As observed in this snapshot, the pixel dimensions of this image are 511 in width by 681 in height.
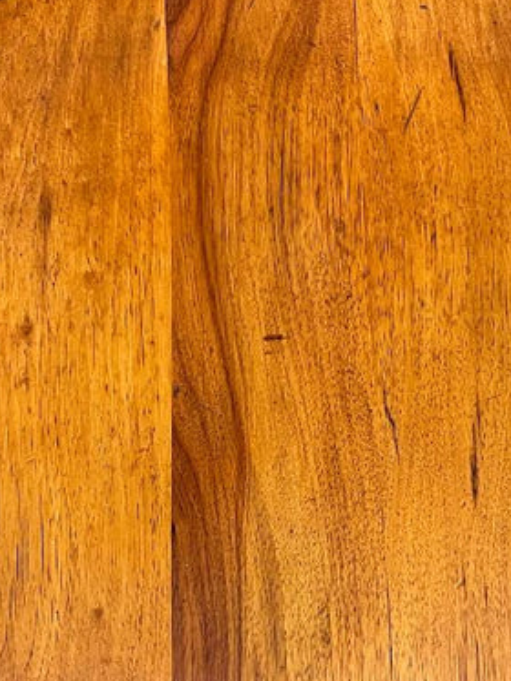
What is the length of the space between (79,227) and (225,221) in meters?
0.08

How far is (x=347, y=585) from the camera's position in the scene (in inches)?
29.7

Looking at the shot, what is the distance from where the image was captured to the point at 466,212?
837 mm

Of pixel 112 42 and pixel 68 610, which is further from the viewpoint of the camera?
pixel 112 42

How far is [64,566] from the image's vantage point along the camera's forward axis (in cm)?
76

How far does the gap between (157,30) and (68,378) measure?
0.73 feet

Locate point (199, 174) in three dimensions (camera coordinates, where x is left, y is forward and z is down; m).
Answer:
(0.03, 0.86, -0.09)

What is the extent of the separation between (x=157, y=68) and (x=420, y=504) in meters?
0.30

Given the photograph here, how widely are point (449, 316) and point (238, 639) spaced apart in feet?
0.68

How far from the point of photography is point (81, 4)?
0.90m

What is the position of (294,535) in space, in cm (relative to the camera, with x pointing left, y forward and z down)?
(-2, 77, 10)

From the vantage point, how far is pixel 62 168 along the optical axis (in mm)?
860

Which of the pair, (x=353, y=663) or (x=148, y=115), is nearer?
(x=353, y=663)

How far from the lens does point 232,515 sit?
0.77 m

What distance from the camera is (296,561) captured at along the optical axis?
0.76m

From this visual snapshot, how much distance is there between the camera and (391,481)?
30.6 inches

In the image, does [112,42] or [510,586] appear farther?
[112,42]

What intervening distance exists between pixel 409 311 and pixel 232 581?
177 millimetres

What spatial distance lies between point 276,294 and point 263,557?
150 millimetres

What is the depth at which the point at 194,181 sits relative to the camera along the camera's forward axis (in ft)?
2.81

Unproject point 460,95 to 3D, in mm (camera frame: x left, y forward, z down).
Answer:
(-116, 864, -138)
